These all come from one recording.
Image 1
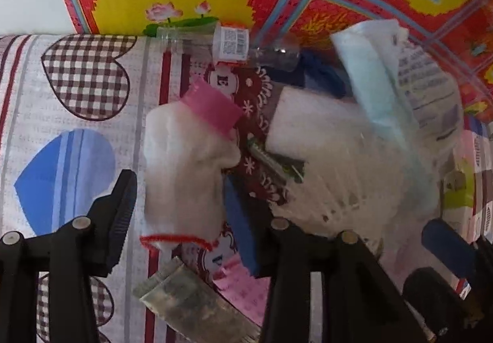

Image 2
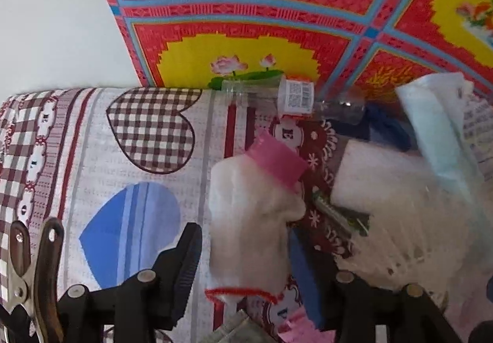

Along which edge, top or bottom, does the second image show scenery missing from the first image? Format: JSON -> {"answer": "top"}
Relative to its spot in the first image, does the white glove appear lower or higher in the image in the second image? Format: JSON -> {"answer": "lower"}
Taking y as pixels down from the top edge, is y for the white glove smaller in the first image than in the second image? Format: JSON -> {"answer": "yes"}
